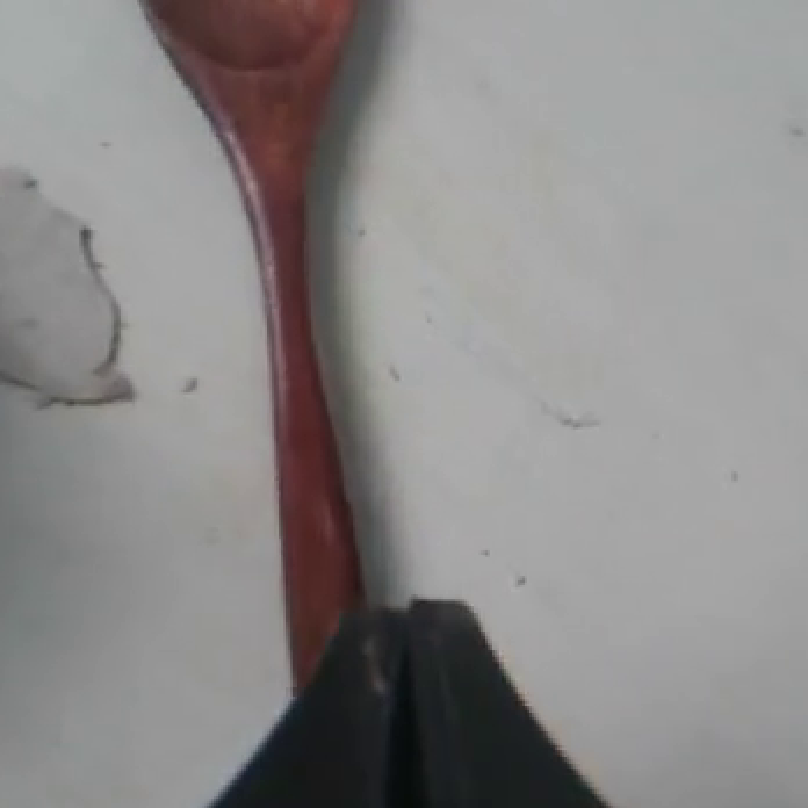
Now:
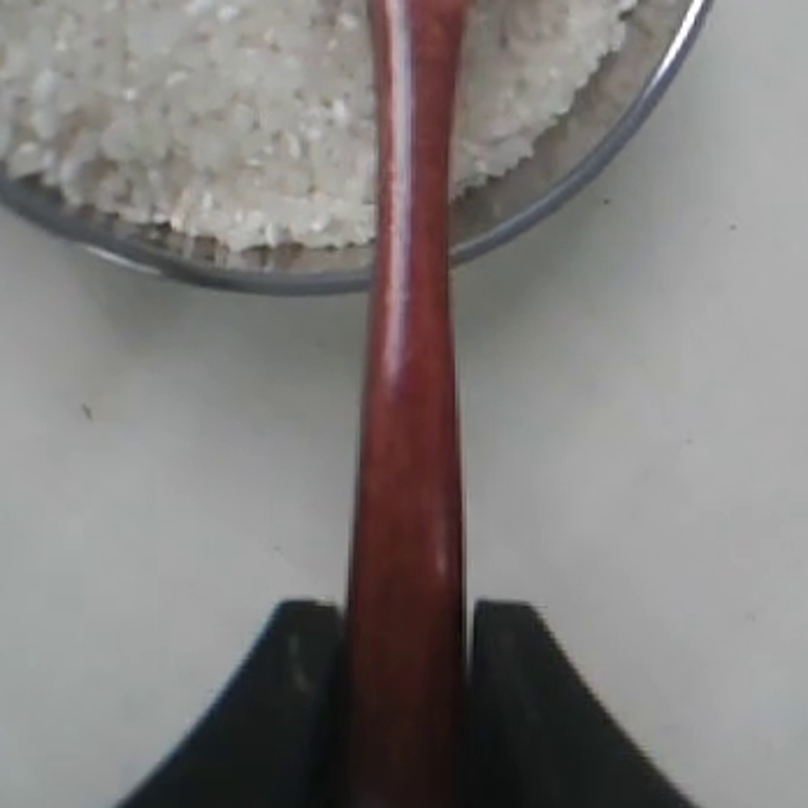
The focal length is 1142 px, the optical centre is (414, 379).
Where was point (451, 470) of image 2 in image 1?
moved
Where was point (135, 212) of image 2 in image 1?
out of view
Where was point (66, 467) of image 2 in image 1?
out of view
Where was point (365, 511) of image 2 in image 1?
moved
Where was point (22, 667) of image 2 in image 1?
out of view
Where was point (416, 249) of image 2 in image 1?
moved
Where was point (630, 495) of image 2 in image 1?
out of view
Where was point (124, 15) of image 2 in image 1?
out of view
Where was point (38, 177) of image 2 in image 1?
out of view
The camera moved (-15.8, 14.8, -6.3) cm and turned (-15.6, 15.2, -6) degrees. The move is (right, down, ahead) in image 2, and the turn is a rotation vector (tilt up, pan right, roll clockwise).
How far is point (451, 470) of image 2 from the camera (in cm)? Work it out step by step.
In image 1: it moved, so can't triangulate
Depth by eye ≈ 11.1 cm
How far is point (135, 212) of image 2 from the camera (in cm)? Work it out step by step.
In image 1: out of view, so can't triangulate
Depth by eye ≈ 15.9 cm
